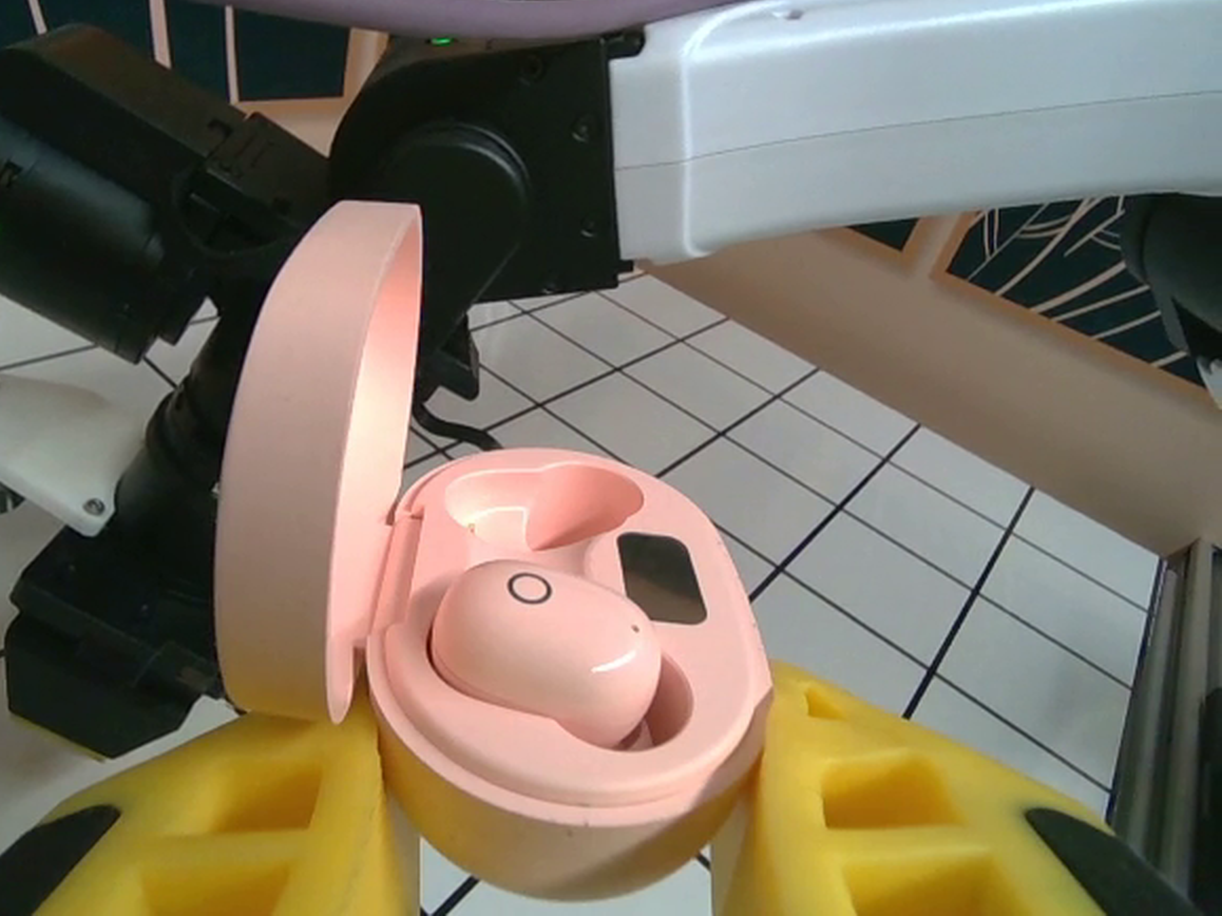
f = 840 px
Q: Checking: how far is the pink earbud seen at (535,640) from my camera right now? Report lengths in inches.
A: That's 2.9 inches.
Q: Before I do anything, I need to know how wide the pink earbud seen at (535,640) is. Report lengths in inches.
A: 0.5 inches or so.
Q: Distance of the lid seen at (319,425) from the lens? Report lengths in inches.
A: Roughly 2.5 inches from the viewpoint.
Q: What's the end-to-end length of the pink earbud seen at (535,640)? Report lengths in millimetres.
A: Roughly 20 millimetres at its longest.
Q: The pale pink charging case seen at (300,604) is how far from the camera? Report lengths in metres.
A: It's 0.065 metres away.
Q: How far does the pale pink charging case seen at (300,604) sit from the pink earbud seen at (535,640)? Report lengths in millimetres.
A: It's about 20 millimetres.
